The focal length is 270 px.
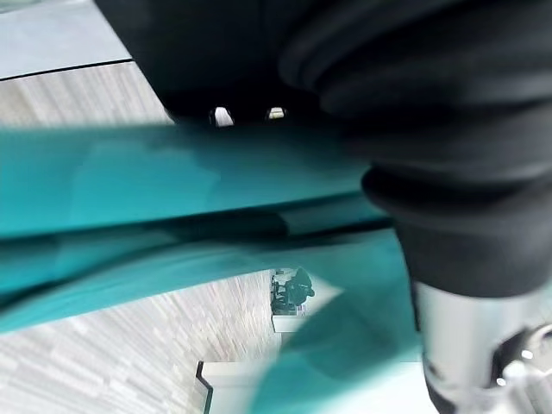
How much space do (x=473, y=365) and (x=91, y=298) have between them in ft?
0.580

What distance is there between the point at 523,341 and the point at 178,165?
0.158 m

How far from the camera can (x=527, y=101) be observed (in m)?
0.046

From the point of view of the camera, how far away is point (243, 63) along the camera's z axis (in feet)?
0.393

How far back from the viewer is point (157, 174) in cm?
13.5

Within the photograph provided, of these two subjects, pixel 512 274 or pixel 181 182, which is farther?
pixel 181 182

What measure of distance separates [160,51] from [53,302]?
131mm

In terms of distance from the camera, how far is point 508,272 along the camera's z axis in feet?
0.328

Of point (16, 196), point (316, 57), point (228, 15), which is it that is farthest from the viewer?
point (16, 196)

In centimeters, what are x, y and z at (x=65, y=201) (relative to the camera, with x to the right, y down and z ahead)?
(-10.1, -1.0, 12.7)

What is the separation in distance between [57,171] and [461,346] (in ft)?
0.587

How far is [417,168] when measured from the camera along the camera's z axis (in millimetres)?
62

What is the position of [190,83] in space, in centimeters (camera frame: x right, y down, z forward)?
(-4.4, -6.7, 13.1)

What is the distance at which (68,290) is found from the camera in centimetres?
13.9

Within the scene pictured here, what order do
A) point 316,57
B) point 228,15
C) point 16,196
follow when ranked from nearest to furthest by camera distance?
point 316,57
point 228,15
point 16,196

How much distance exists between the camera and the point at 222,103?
0.143 m

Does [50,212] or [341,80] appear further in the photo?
[50,212]

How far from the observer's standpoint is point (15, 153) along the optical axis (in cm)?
11.5

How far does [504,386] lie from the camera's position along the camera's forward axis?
5.59 inches

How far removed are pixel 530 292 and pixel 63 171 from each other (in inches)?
7.12

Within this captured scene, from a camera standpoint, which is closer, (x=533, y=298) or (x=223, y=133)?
(x=533, y=298)

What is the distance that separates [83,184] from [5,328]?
88 mm

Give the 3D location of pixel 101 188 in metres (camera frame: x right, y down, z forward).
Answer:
(-0.087, -0.017, 0.131)
